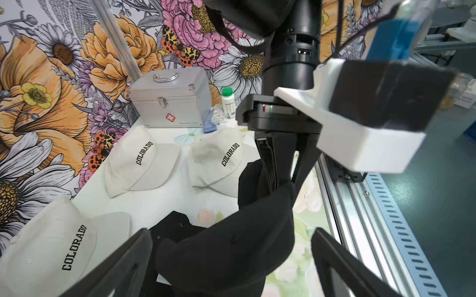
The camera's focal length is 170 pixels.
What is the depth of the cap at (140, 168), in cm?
51.3
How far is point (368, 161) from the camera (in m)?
0.079
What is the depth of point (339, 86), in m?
0.088
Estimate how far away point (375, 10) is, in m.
0.520
